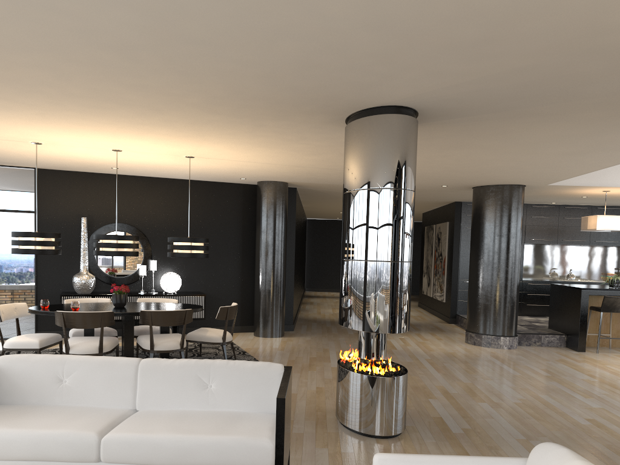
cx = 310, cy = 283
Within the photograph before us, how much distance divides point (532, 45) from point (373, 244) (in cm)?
188

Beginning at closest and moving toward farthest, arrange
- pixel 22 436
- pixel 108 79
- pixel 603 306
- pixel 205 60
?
1. pixel 22 436
2. pixel 205 60
3. pixel 108 79
4. pixel 603 306

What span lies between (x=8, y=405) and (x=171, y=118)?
2.83 meters

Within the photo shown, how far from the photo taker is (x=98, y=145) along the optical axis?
6361mm

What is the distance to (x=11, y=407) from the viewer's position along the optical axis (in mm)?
3458

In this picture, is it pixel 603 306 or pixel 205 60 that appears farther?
pixel 603 306

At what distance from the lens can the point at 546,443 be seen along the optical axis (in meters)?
2.07

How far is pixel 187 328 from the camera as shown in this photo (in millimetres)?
9520

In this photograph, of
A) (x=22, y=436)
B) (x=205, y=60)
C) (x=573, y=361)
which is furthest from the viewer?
(x=573, y=361)

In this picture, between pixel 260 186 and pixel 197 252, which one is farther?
pixel 260 186

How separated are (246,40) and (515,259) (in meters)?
7.02

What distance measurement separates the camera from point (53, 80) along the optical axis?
3.88m

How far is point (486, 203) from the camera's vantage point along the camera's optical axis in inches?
355

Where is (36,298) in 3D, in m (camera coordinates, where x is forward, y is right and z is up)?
(8.62, -4.41, -0.24)

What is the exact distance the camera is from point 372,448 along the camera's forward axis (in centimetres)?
424

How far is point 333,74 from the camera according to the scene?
11.7 ft

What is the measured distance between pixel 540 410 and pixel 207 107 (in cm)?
434

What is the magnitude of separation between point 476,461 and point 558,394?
4.56m

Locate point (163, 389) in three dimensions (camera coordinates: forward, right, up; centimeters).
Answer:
(351, -96, -70)

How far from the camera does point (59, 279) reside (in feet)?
28.6

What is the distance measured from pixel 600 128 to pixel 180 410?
14.2 feet

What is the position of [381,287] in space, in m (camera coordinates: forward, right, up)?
(4.38, 0.58, -0.03)

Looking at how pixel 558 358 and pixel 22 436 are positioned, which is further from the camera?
pixel 558 358
